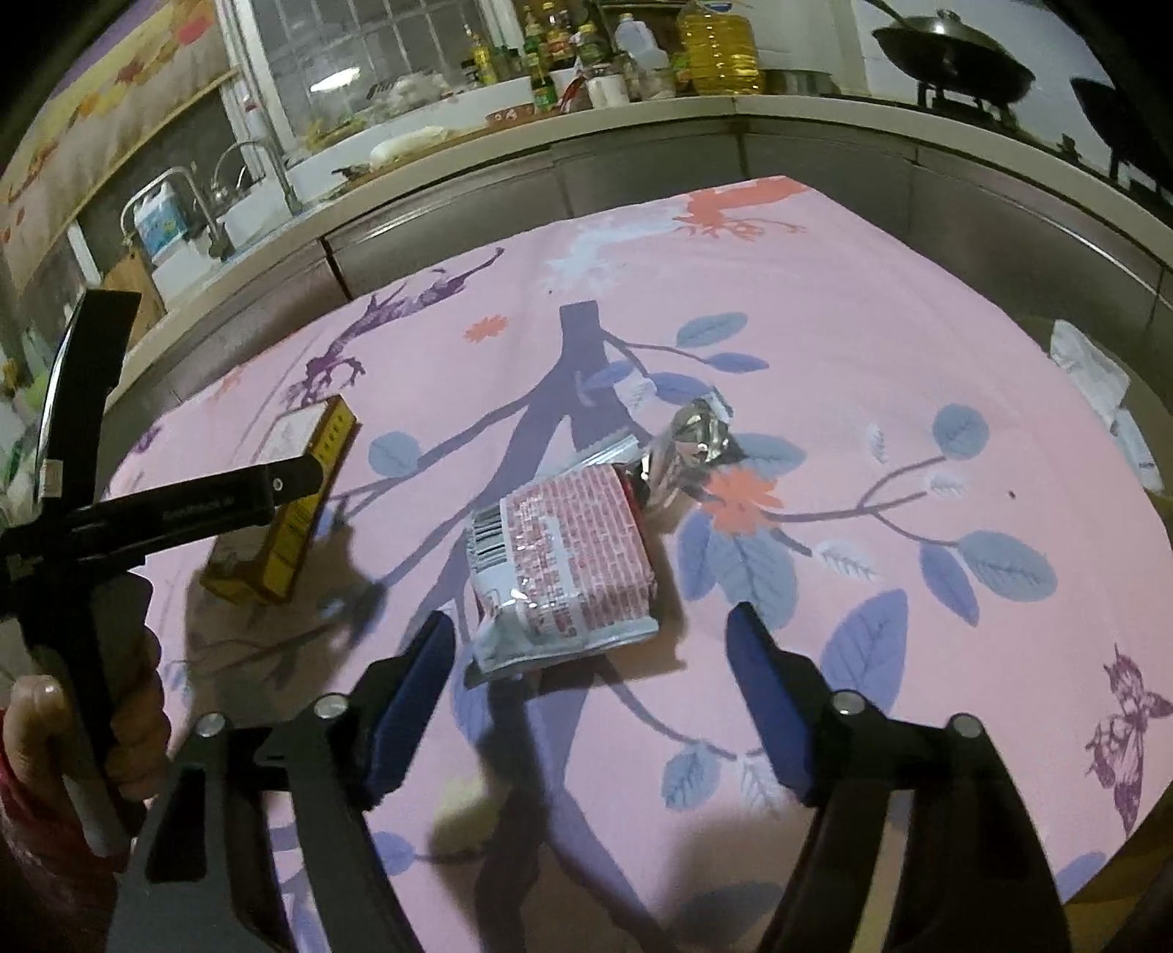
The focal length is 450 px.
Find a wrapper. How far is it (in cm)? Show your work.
Pixel: (565, 558)
Edges: (469, 567), (644, 549)
Span in the image = sqrt((644 - 469)^2 + (567 - 549)^2) = 176 px
Actual span: about 4.8 cm
Distance = focal length * actual span / span in the image = 450 * 4.8 / 176 = 12.3 cm
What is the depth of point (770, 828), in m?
0.089
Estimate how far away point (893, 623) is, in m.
0.111
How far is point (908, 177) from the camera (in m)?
0.365
